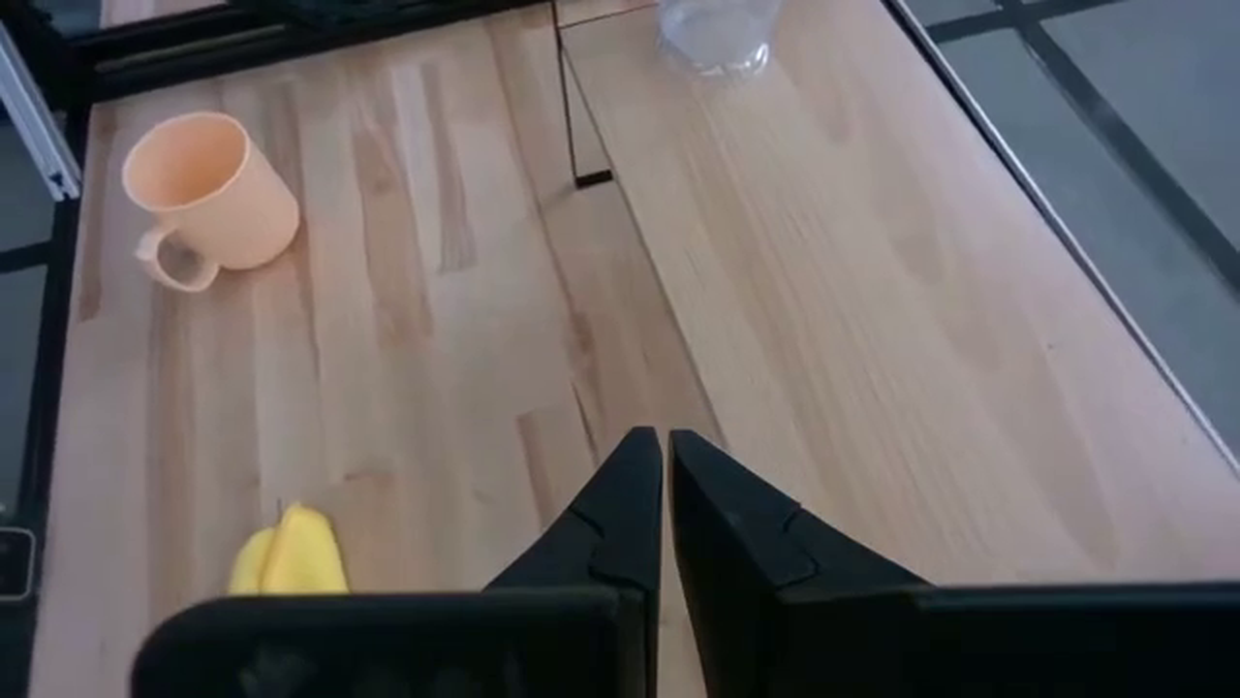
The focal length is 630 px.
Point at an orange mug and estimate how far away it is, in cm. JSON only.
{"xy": [200, 177], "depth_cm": 46.0}
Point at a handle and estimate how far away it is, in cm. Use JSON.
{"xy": [148, 245], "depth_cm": 41.5}
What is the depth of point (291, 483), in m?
0.421
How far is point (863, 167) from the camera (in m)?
0.334
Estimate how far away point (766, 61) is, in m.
0.371
